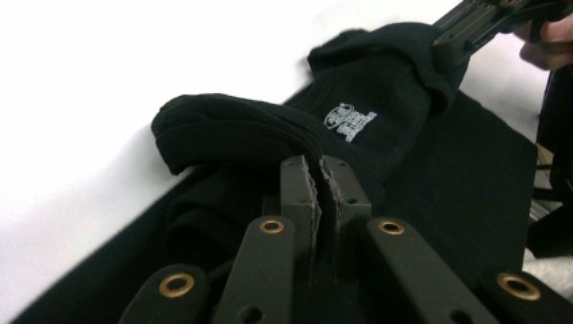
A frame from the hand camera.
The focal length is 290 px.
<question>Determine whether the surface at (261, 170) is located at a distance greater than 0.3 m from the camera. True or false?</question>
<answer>false</answer>
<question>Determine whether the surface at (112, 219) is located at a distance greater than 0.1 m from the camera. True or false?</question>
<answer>true</answer>
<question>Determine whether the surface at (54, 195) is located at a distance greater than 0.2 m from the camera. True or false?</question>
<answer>false</answer>
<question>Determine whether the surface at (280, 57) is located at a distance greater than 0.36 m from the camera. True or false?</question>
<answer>false</answer>
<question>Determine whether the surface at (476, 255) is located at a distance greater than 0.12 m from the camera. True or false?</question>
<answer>true</answer>
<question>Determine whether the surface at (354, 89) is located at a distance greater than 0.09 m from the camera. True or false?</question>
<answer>true</answer>
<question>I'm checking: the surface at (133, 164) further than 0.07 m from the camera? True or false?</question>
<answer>true</answer>
